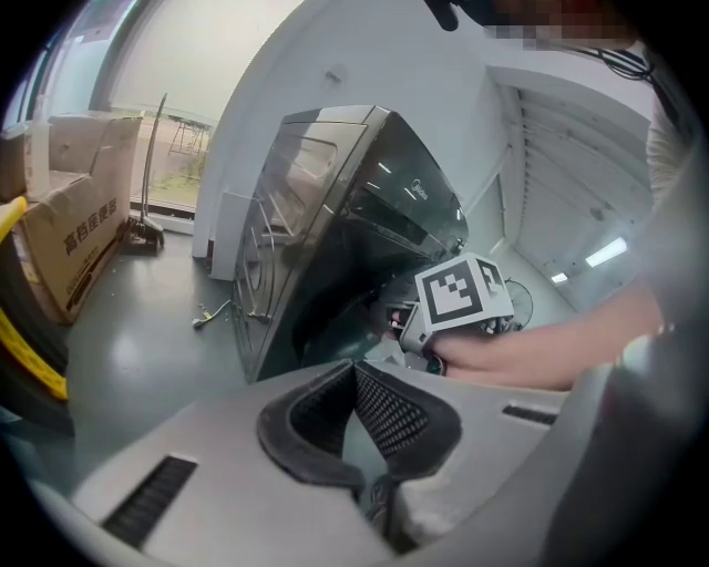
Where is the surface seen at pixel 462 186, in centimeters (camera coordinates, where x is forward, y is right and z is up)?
(150.9, 120.2, 101.5)

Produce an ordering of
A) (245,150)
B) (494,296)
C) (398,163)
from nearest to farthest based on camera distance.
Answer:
(494,296) → (398,163) → (245,150)

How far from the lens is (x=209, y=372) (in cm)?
46.9

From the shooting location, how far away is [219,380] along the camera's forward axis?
0.47 m

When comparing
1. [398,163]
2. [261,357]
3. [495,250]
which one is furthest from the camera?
[495,250]

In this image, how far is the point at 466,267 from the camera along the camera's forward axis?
5.24 inches

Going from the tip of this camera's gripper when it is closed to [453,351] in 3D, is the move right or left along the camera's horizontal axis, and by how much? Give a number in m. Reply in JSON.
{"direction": "right", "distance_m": 0.085}

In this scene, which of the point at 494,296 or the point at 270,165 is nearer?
the point at 494,296

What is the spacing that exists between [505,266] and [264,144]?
6.36m

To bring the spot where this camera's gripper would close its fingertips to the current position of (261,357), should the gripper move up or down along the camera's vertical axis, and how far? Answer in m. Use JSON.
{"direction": "down", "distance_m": 0.135}

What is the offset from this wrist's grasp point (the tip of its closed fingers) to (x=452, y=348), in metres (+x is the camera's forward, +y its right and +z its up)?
(0.026, 0.084, -0.012)

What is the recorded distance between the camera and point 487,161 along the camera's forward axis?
1395 millimetres

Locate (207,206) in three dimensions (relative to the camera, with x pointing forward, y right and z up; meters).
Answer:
(0.671, -0.763, 0.380)

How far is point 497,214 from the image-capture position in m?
2.81

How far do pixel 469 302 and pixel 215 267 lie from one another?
1032 mm

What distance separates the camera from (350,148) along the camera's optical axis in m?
0.16

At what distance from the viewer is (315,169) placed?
20.6 cm

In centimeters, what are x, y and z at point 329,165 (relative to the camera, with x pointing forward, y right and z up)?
(18.3, -2.9, 14.0)

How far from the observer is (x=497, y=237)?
3800 mm

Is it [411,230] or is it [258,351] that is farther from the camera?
[258,351]

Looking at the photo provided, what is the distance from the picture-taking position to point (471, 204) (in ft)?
5.90

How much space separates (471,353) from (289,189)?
337 mm

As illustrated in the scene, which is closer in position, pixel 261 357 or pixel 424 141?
pixel 261 357

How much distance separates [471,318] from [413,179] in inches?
7.29

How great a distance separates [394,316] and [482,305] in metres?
0.11

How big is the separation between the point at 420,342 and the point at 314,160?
272mm

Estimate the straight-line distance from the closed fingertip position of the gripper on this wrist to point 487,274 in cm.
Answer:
13.2
